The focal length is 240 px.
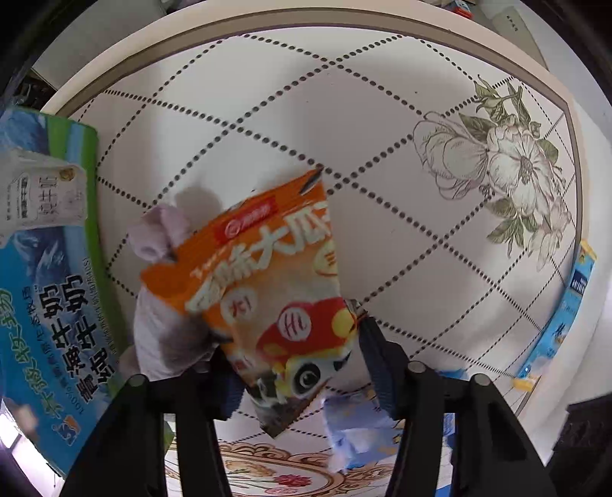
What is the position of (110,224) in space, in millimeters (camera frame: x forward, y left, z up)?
(113, 131, 23)

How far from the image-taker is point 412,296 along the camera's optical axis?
0.132 meters

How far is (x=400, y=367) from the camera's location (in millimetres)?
73

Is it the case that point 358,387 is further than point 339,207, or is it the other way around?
point 358,387

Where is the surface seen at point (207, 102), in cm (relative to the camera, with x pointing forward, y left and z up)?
(10.1, 5.6, 8.8)

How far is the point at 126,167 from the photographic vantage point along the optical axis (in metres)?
0.106

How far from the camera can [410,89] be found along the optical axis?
0.102m

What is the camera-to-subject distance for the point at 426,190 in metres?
0.117

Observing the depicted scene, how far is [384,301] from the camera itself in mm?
132

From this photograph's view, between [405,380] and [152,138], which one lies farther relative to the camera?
[152,138]

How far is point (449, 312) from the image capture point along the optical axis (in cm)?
13.6

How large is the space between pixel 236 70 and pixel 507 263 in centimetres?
22.4

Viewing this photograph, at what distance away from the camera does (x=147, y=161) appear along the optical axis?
10.7 cm

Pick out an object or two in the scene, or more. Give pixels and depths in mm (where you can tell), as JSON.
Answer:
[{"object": "orange snack bag", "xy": [268, 275]}, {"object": "light blue soft pack", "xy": [356, 428]}, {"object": "pale lilac soft cloth", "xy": [161, 306]}, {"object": "round table", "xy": [344, 134], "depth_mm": 109}]

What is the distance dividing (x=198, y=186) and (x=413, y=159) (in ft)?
0.390

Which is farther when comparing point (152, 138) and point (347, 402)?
point (347, 402)

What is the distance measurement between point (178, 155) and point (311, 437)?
9.19 inches

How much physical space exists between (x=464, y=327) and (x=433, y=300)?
4.3 centimetres
